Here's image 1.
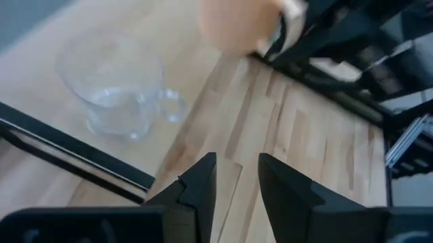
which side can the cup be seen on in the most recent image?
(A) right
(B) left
B
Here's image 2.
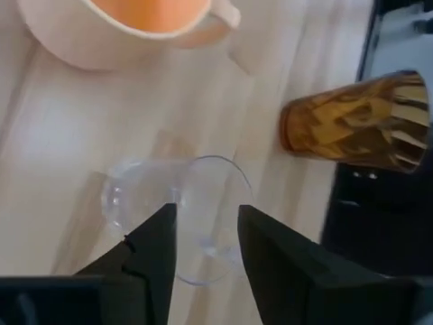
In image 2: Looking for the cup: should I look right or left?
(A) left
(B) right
B
